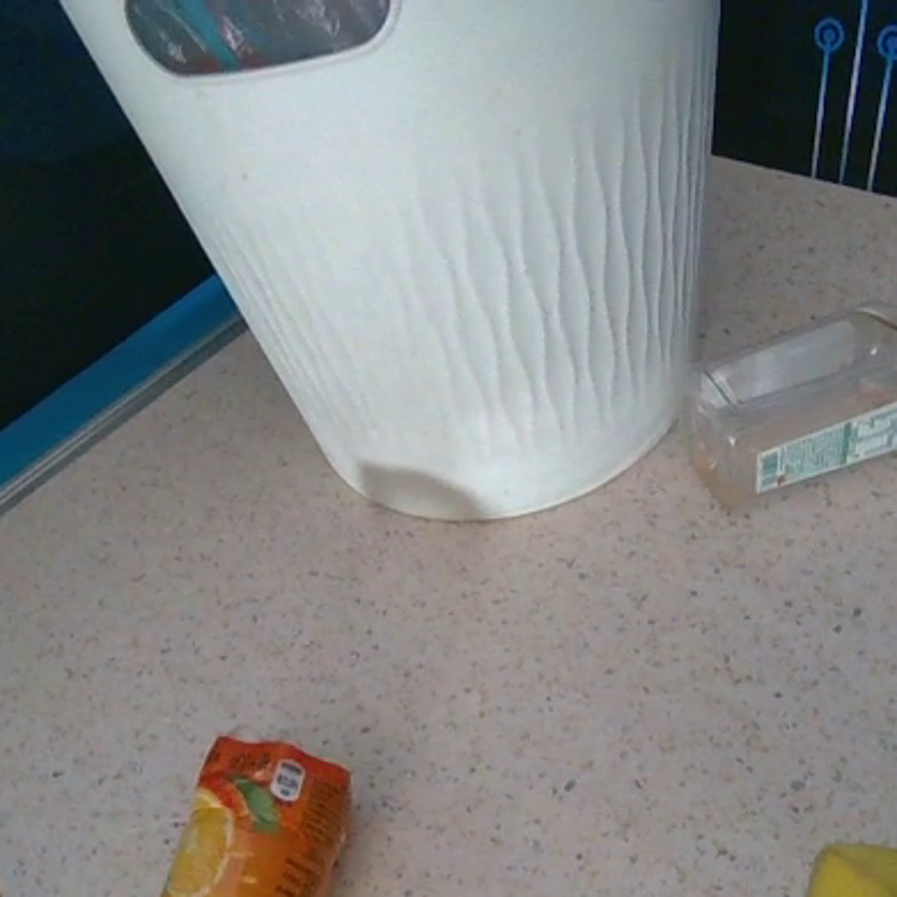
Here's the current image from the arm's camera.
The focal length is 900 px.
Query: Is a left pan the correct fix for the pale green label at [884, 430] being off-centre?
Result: no
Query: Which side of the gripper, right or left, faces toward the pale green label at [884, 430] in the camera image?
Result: right
